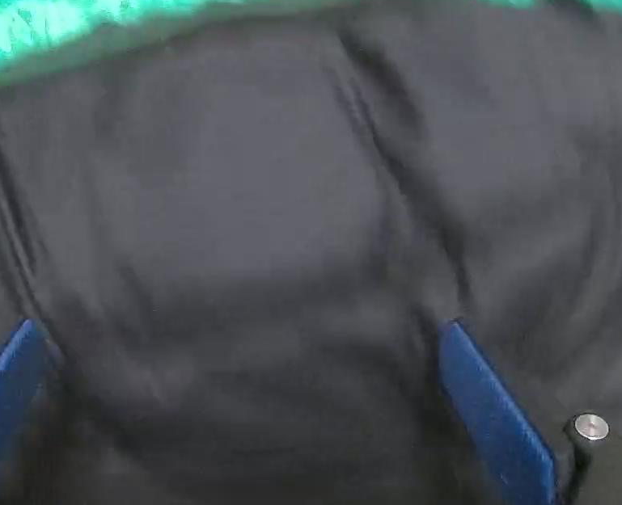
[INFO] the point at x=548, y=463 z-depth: 0.07 metres
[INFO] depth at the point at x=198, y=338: 0.14 metres
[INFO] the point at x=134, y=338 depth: 0.14 metres
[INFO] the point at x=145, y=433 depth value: 0.13 metres
